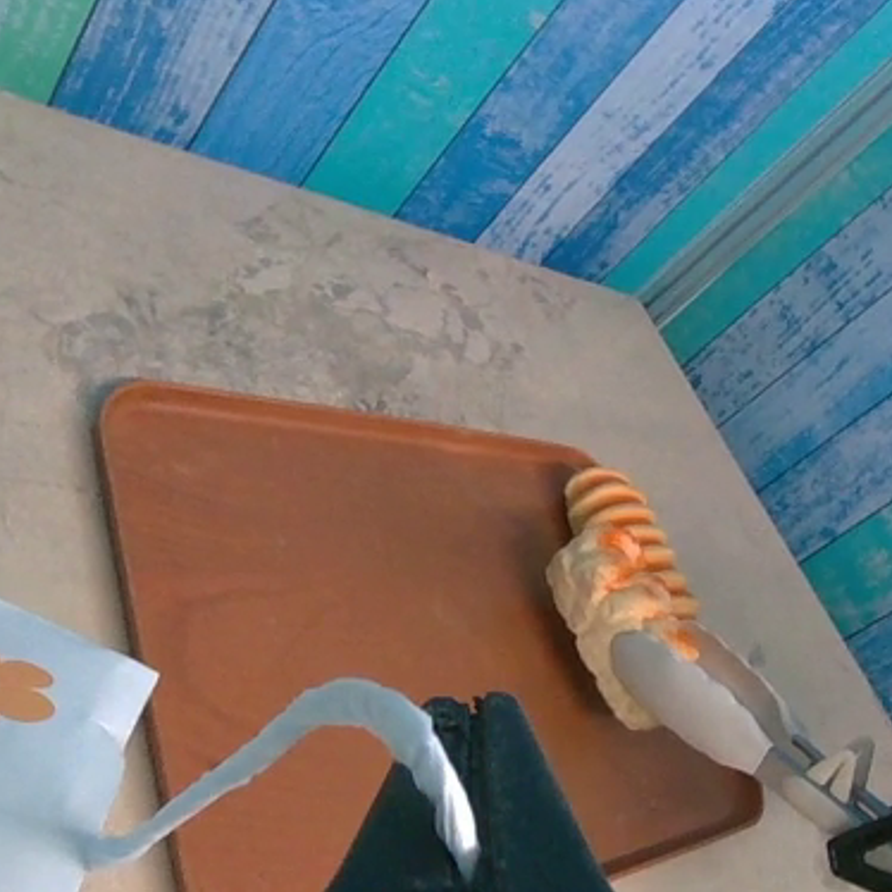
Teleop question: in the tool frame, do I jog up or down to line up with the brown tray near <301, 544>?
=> down
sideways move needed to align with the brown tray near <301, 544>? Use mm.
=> left: 81
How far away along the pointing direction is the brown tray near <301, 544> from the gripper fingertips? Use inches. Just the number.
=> 12.2
